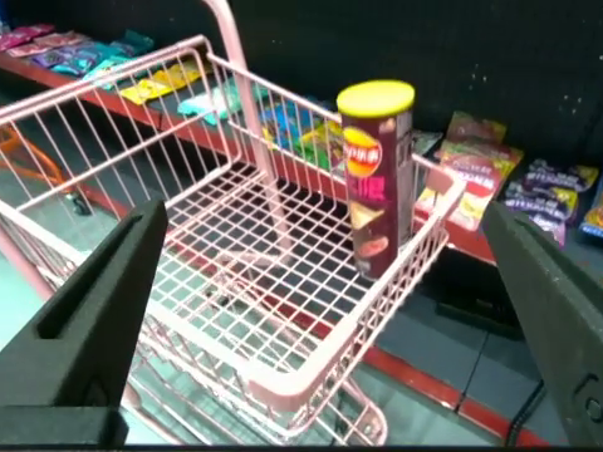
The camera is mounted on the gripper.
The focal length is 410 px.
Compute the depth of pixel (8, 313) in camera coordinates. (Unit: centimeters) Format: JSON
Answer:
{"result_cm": 119.3}
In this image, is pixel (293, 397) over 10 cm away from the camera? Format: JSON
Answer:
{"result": true}
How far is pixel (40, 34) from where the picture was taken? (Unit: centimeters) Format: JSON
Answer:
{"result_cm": 139.4}
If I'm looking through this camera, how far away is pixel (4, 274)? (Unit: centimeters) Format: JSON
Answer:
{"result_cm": 129.6}
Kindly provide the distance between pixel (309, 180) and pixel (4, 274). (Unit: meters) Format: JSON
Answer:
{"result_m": 1.122}
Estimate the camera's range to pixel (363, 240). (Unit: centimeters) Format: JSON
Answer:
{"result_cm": 43.7}
